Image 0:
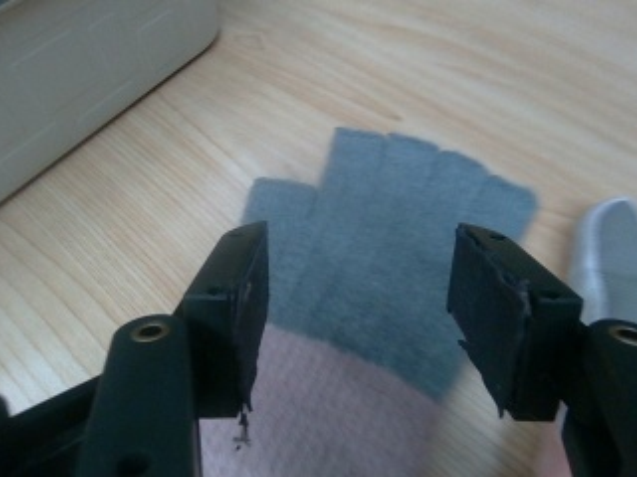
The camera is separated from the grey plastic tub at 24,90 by seventeen centimetres.
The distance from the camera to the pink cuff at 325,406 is thirteen centimetres.
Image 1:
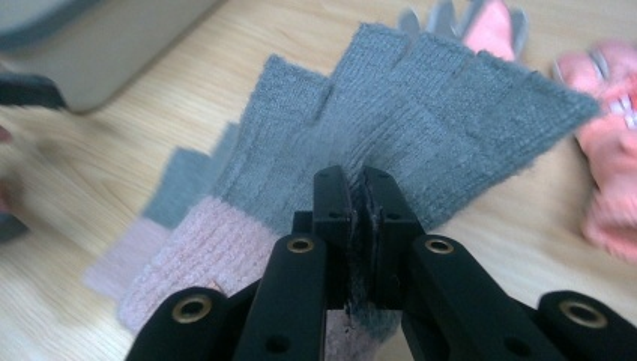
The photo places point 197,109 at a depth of thirty centimetres.
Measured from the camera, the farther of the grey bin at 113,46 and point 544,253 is the grey bin at 113,46.
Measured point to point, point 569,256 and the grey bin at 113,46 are thirty-nine centimetres apart.
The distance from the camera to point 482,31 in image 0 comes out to twenty-five centimetres.
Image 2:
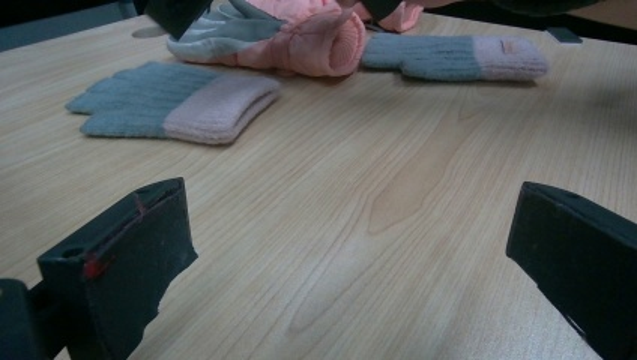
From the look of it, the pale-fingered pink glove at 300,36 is twenty-seven centimetres from the camera.
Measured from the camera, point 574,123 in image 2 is twenty-three centimetres away.
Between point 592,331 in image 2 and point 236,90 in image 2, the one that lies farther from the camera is point 236,90 in image 2.
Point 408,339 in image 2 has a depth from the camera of twelve centimetres.
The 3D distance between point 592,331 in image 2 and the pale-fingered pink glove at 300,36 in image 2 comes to twenty-six centimetres.
